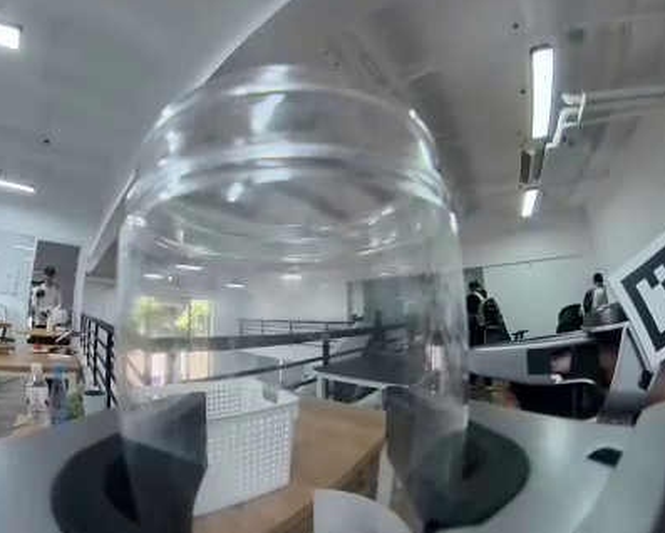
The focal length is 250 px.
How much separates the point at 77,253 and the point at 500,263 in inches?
351.76

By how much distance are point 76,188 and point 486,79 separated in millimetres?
6844

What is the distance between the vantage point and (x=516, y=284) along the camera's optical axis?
5059 mm

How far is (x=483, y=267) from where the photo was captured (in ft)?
18.22

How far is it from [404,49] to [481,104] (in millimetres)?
1303

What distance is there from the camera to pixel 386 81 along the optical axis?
2.30 m

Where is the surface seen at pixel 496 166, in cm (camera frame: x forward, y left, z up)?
(386.8, -282.6, 169.0)

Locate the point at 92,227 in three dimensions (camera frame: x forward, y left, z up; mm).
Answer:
(3740, 4750, 836)

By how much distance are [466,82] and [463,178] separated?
2.16 meters

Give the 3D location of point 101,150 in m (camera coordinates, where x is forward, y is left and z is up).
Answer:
(2.794, 3.536, 1.878)

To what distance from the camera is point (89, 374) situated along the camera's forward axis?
266.4 centimetres

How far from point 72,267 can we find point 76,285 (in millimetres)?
379

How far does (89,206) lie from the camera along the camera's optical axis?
3.67 meters

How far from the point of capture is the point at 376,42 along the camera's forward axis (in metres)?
1.88

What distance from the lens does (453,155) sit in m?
3.63

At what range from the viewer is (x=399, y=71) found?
7.184 ft

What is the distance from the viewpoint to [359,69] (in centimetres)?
209.8

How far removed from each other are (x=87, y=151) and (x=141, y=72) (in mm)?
1989
